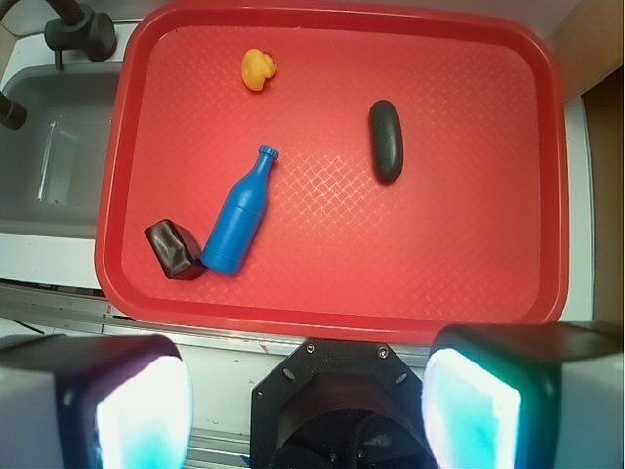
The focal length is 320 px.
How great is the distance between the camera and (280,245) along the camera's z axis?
0.305 metres

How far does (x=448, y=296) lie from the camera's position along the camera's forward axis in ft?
0.963

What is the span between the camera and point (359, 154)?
0.310 metres

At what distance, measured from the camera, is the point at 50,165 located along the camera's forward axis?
0.329m

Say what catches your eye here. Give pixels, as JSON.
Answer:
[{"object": "red tray", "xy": [547, 195]}]

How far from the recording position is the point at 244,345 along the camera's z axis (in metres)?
0.305

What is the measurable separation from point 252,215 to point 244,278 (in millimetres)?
61

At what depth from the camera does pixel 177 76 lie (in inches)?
12.69

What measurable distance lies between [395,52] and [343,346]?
293mm

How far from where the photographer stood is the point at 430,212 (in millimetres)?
302

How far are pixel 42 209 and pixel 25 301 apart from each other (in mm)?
99

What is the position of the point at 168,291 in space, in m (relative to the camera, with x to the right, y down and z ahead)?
(-0.121, 0.049, 0.301)

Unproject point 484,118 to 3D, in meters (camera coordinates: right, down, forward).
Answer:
(0.187, -0.120, 0.310)

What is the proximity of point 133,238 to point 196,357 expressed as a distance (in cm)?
13.0

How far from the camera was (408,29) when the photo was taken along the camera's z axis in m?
0.314
